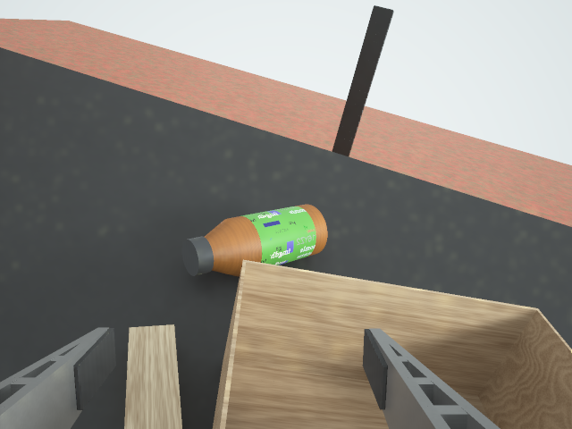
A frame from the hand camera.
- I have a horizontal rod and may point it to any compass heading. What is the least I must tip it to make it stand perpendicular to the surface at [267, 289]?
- 0°.
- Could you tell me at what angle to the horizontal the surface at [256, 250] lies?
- 66°.
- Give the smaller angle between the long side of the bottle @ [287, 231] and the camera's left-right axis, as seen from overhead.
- 38°.
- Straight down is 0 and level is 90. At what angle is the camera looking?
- 62°.
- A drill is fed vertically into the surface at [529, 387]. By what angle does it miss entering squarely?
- 90°.
